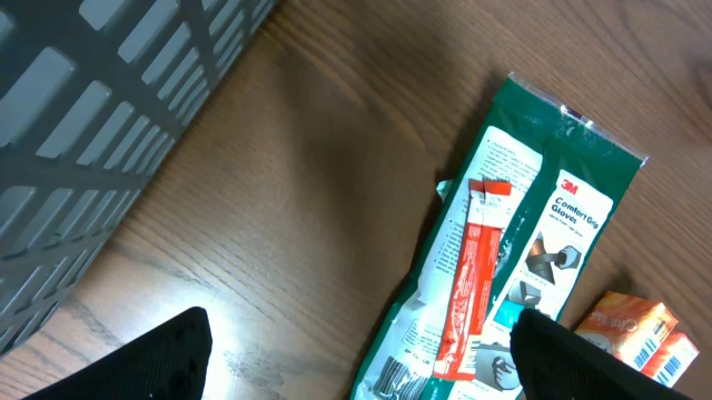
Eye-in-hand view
Relative to the gripper, is the orange box near (639,332) positioned on the left or the right in this image? Answer in JSON. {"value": "right"}
What direction should the gripper shift laterally to get farther from the package near (523,232)? Answer in JSON. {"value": "left"}
Which way in the image, up or down, should the robot move the package near (523,232) to put it at the orange box near (639,332)? Answer in JSON. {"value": "down"}
